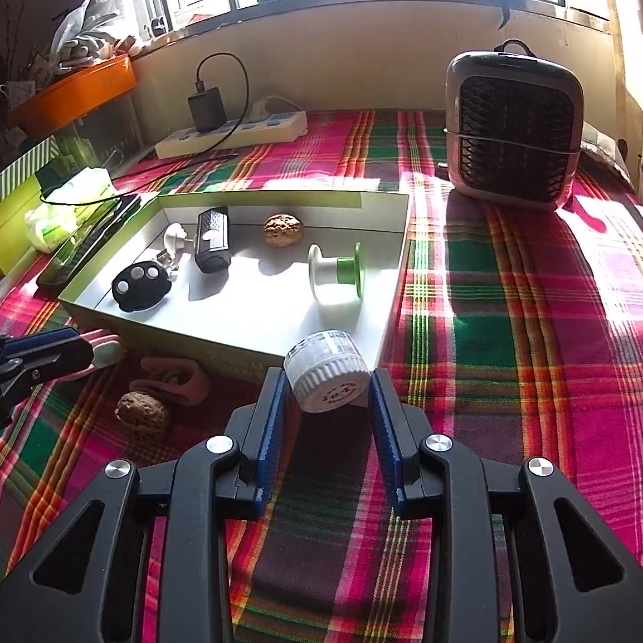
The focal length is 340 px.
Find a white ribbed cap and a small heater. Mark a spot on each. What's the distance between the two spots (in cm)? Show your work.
White ribbed cap: pixel (327, 372), depth ≈ 10.8 cm
Small heater: pixel (514, 108), depth ≈ 20.5 cm
Gap across the image ≈ 22.0 cm
Depth gap = 20.5 - 10.8 = 9.7 cm
Total distance = sqrt(gap across the image^2 + depth gap^2) = sqrt(22.0^2 + 9.7^2) = 24.0 cm
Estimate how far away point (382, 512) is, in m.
0.126
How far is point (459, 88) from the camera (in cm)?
21.9
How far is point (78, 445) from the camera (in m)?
0.160
